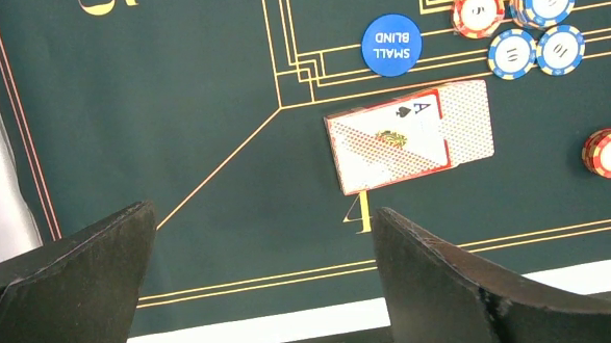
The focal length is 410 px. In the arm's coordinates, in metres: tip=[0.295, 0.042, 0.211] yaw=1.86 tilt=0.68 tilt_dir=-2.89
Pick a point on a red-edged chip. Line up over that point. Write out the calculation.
Red-edged chip: pixel (478, 12)
Where the gripper would land: (266, 138)
Error right in the picture ≈ 0.167 m
Error up in the picture ≈ 0.102 m
Picture right, in the arm's axes = (cos(yaw), sin(yaw)) = (cos(1.86), sin(1.86)) = (-0.285, 0.958)
Picture up, in the arm's axes = (-sin(yaw), cos(yaw)) = (-0.958, -0.285)
Move = error right * picture right + error up * picture up = 0.167 * (-0.285, 0.958) + 0.102 * (-0.958, -0.285) = (-0.145, 0.131) m
Target = tip + move = (0.295, 0.042) + (-0.145, 0.131) = (0.150, 0.173) m
Length of the move = sqrt((-0.145)^2 + 0.131^2) = 0.195 m
Lined up already (within 0.02 m)? 0.195 >= 0.02, so no
